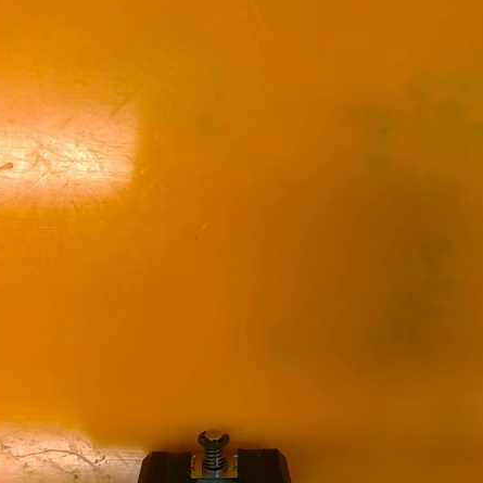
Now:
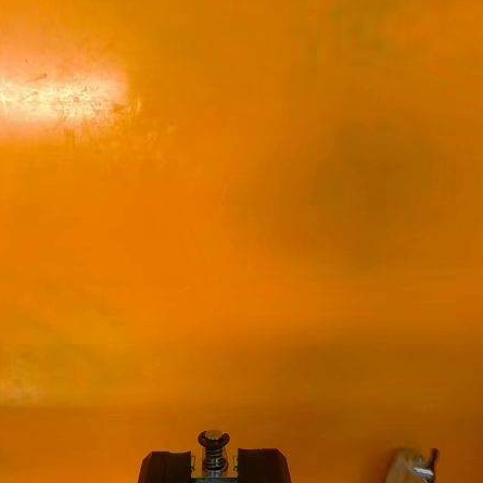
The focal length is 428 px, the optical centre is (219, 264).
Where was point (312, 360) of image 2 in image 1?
out of view
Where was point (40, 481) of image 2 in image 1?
out of view
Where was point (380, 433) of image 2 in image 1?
out of view
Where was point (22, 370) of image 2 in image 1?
out of view
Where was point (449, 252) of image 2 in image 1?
out of view
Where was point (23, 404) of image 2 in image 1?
out of view
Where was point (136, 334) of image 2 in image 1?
out of view
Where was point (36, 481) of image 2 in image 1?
out of view
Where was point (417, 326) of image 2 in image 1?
out of view
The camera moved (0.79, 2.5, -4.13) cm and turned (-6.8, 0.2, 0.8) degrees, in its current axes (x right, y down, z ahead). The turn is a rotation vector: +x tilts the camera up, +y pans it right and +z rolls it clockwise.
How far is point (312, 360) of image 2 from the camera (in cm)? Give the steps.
Same point in image 1: out of view, so can't triangulate
Depth: about 15.4 cm
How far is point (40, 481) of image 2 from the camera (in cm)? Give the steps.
Same point in image 1: out of view, so can't triangulate
Depth: about 17.3 cm
